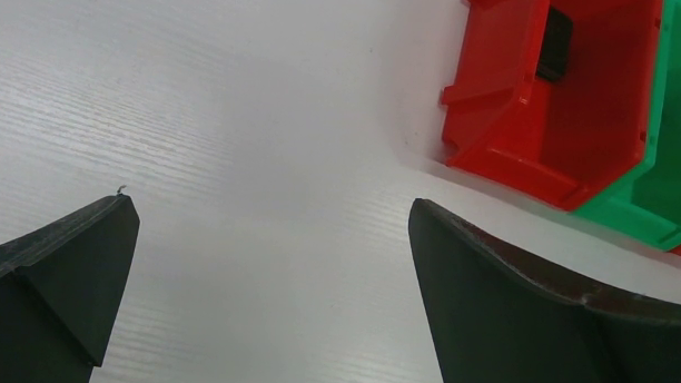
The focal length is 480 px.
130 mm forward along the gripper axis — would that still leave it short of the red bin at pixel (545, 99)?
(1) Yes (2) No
1
